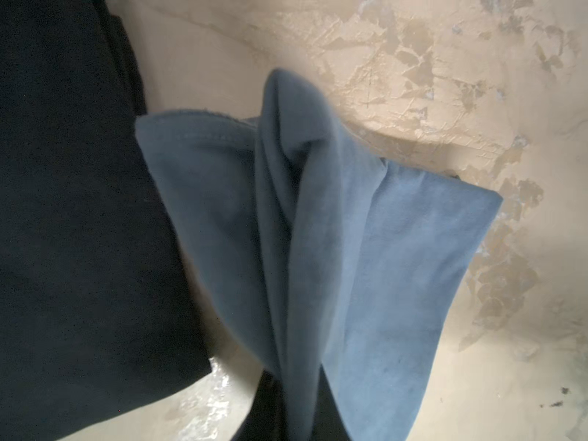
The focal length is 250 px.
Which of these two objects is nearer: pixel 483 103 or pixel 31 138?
pixel 31 138

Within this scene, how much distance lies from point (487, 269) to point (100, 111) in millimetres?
330

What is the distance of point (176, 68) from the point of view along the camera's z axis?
0.15 m

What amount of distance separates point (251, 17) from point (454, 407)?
37.6cm

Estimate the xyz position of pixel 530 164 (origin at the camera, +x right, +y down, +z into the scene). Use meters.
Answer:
(0.232, -0.052, 0.243)

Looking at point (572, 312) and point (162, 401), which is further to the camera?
point (572, 312)

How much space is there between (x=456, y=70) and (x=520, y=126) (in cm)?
8.9

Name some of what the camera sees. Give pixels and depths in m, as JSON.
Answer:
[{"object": "black shirt", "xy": [49, 228], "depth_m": 0.125}]

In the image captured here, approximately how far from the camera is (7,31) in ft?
0.35

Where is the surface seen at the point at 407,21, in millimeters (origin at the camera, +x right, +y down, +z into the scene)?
(89, -145, 189)

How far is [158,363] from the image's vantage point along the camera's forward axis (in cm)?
15.6

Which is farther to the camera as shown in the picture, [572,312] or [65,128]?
[572,312]

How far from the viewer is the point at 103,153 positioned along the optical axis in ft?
0.42

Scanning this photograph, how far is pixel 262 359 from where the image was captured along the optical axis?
0.09 meters

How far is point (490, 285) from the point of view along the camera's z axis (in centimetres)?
25.1

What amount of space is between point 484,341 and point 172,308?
0.30m

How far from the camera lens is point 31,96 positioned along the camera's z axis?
11.4 cm

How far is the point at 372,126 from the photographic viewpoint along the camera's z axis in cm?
19.3
